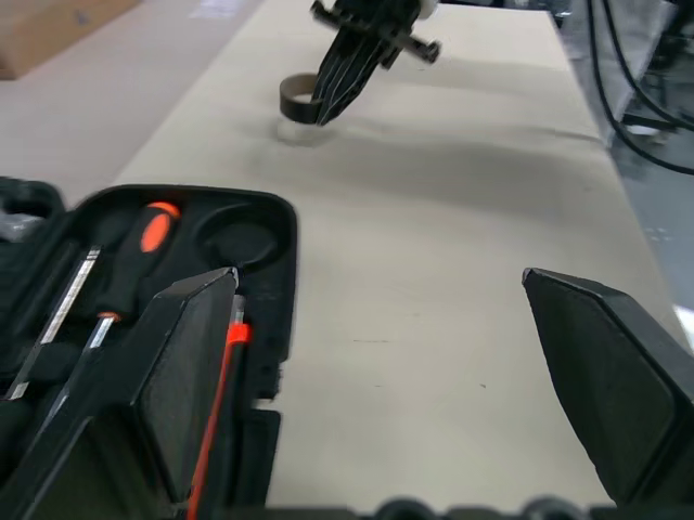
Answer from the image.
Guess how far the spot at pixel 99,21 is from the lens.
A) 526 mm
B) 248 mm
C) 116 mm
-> A)
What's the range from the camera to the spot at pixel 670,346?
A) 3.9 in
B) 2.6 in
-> B)
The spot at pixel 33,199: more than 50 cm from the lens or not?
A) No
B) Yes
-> A)
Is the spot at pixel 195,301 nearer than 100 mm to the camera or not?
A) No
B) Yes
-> B)
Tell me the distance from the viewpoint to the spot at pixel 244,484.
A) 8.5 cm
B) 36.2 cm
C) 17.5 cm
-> C)
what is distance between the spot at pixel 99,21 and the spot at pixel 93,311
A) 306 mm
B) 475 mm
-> B)
